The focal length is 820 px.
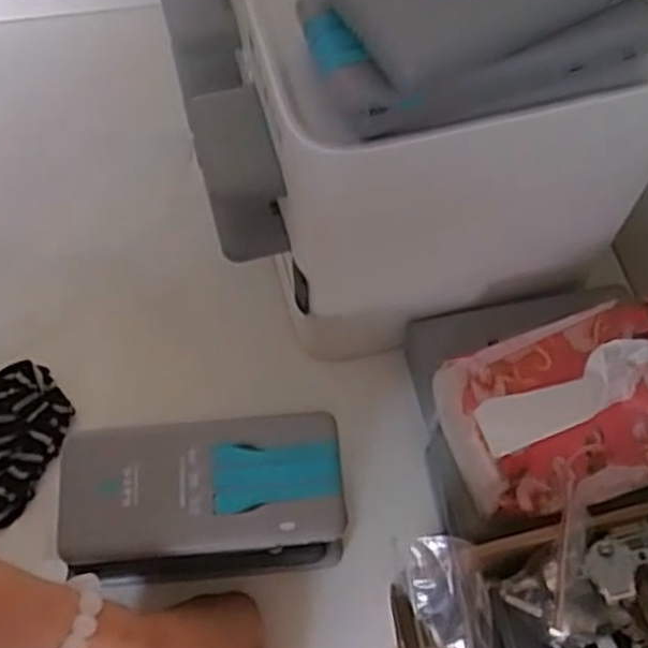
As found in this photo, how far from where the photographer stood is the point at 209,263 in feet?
1.81

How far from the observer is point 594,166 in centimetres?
41.2

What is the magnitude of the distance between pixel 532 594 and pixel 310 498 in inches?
4.91

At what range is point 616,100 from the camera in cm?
36.1

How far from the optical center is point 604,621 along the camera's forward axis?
0.40 m

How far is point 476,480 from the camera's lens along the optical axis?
43.3 centimetres

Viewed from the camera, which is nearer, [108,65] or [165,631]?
[165,631]

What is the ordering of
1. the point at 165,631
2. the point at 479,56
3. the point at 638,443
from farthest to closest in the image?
the point at 638,443 → the point at 165,631 → the point at 479,56

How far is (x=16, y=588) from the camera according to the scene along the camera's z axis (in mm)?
341

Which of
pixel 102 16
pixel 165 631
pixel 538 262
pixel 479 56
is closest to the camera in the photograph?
pixel 479 56

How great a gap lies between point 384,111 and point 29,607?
0.820ft

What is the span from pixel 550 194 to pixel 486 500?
6.43 inches

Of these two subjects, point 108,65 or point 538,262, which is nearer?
point 538,262

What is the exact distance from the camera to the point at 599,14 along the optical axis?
33.6 cm

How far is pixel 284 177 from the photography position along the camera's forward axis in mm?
394

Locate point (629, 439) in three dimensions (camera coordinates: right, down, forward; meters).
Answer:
(0.163, 0.062, 0.438)

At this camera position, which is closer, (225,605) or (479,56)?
(479,56)

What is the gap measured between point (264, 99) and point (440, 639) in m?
0.28

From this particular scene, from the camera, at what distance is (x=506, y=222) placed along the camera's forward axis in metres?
0.44

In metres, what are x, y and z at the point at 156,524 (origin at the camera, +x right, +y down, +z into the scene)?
(-0.084, 0.100, 0.412)

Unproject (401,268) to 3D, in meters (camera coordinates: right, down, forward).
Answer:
(0.043, -0.030, 0.453)

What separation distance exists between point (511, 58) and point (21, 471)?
0.37m

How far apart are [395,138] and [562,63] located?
77mm
